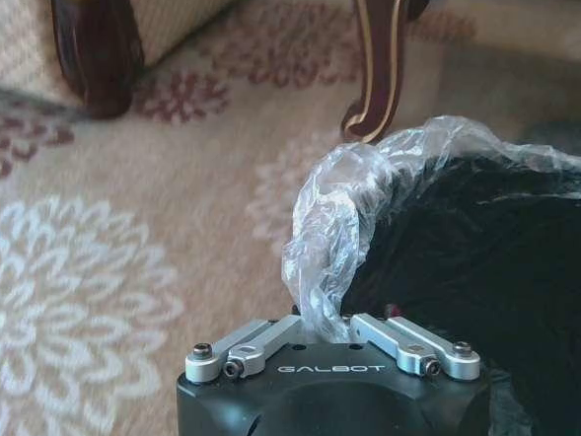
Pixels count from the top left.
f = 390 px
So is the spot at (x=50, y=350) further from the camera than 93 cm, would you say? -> no
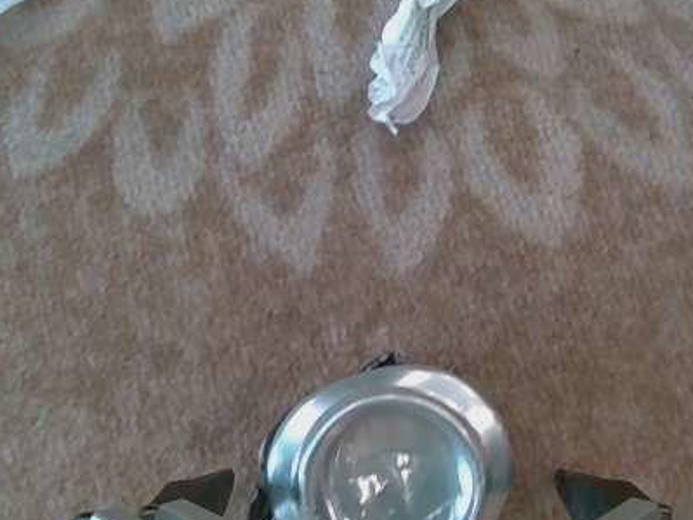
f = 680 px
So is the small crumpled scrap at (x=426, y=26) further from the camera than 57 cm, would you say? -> no
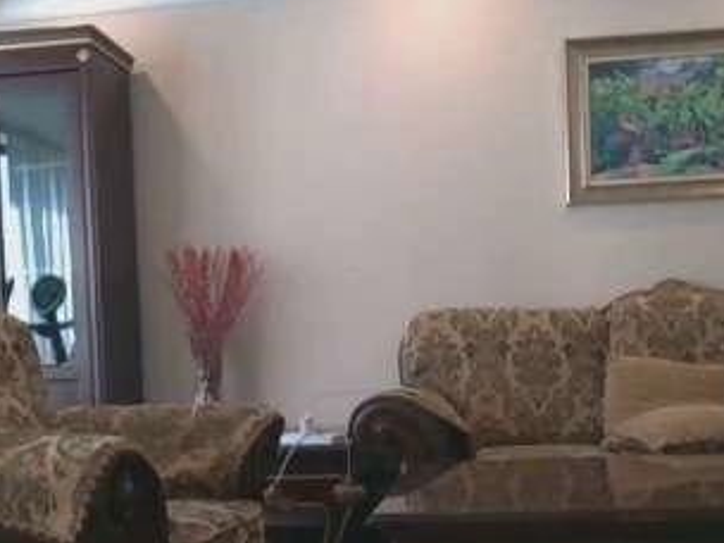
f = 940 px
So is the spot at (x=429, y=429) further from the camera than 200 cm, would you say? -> yes
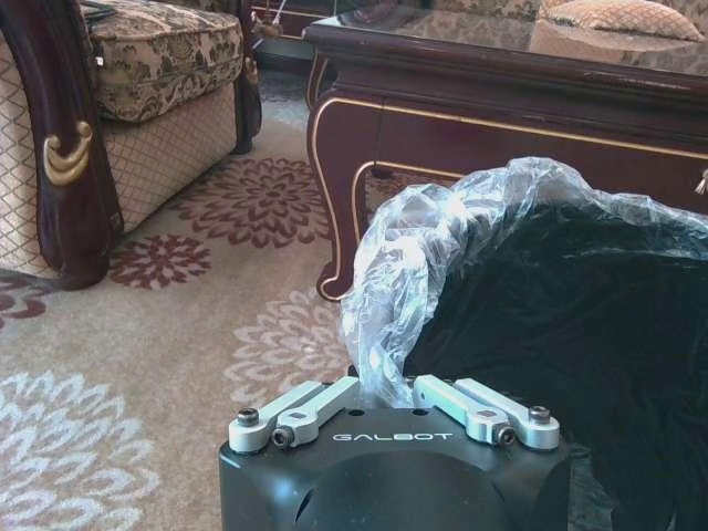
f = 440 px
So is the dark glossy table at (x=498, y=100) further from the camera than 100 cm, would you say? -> no
